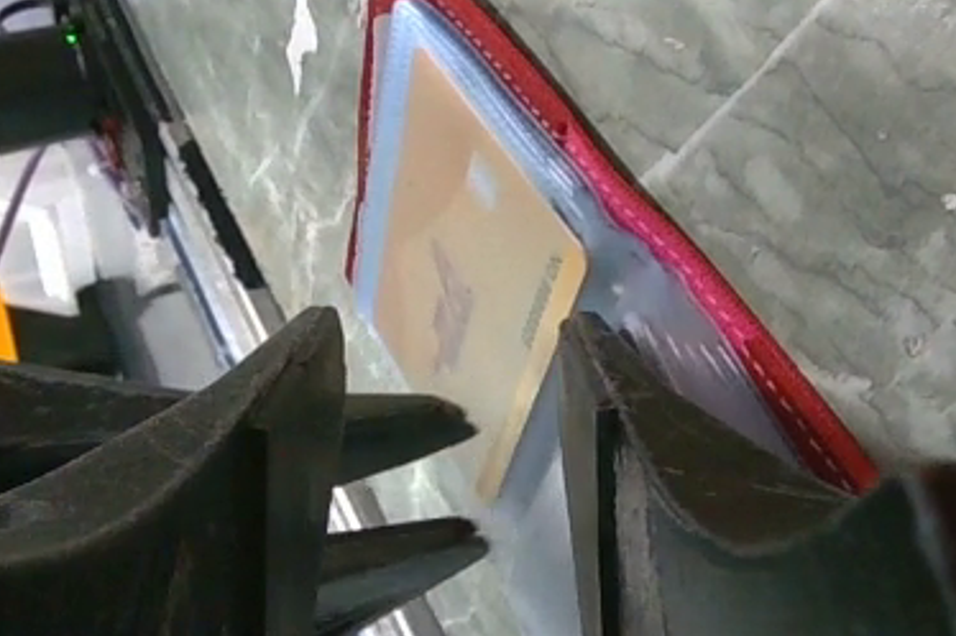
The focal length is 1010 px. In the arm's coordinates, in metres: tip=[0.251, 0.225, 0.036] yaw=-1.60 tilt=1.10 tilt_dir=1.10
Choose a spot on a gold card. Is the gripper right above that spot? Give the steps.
Gold card: at (479, 256)
Where the gripper would land: (564, 288)
Offset right in the image ≈ -0.026 m
Offset up in the image ≈ -0.007 m (as if seen from straight overhead; perspective puts the point's pixel above the landing spot)
Image right, in the arm's axes = (cos(yaw), sin(yaw)) = (cos(-1.60), sin(-1.60)) = (-0.029, -1.000)
Image up, in the arm's axes = (-sin(yaw), cos(yaw)) = (1.000, -0.029)
Move = offset right × image right + offset up × image up = -0.026 × (-0.029, -1.000) + (-0.007) × (1.000, -0.029) = (-0.006, 0.026) m
New position = tip + move = (0.251, 0.225) + (-0.006, 0.026) = (0.245, 0.251) m
Distance to move = √((-0.006)² + 0.026²) = 0.027 m
Lined up (within 0.02 m)? 0.027 ≥ 0.02, so no
